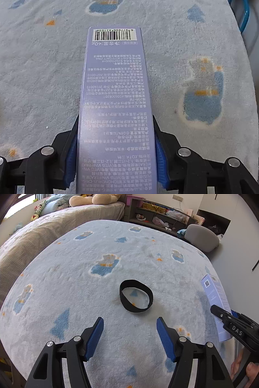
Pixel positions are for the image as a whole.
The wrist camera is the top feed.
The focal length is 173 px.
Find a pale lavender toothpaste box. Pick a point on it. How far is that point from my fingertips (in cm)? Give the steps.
Where the fingertips would meet: at (117, 123), depth ~ 12.9 cm
Pale lavender toothpaste box: at (115, 129), depth ~ 9.3 cm
Forward = object depth - fingertip depth = 9.3 - 12.9 = -3.6 cm
Right of the fingertips ~ -0.1 cm
Down from the fingertips ~ -0.7 cm
Distance = sqrt(forward**2 + right**2 + down**2) = sqrt((-3.6)**2 + (-0.1)**2 + (-0.7)**2) = 3.7 cm
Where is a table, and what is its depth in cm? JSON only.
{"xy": [172, 44], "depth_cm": 20.9}
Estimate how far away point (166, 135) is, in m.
0.09
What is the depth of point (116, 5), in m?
0.27
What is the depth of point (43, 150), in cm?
7.4
